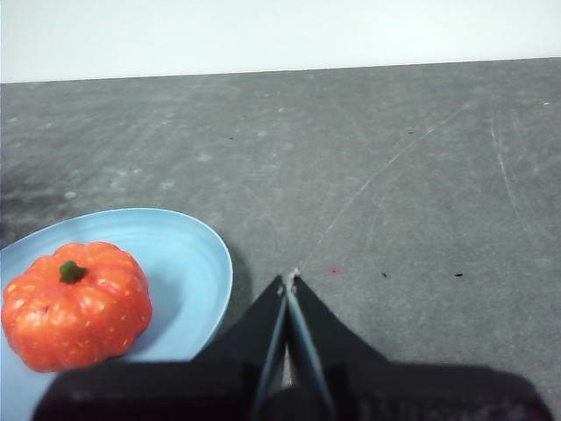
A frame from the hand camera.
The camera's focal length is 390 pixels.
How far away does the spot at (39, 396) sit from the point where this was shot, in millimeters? 227 mm
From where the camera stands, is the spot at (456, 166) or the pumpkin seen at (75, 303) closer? the pumpkin seen at (75, 303)
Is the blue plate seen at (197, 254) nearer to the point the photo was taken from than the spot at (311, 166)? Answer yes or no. yes
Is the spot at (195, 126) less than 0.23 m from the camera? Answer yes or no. no
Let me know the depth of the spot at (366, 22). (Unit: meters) 0.674 m
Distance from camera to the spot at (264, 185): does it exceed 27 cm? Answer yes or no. yes
